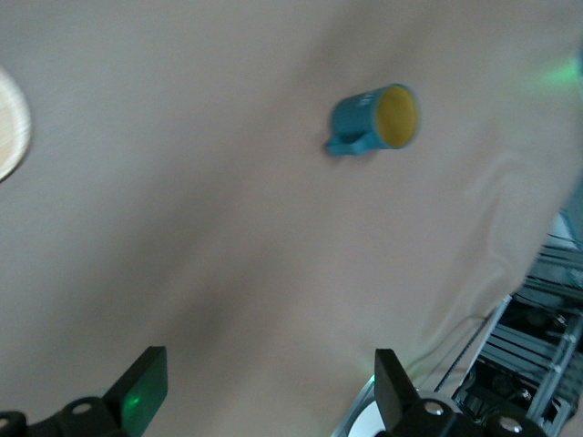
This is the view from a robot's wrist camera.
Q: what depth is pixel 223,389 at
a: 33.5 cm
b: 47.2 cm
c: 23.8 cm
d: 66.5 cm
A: b
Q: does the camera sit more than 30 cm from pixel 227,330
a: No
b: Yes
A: b
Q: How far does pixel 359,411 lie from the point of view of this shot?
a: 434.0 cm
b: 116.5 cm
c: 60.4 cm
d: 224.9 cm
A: c
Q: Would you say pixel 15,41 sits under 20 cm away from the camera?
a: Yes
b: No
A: b
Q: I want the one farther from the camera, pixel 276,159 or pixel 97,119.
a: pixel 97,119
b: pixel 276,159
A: b
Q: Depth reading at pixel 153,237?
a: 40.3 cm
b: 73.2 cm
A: a
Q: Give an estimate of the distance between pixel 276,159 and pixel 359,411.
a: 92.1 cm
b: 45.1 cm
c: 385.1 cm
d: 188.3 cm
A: b
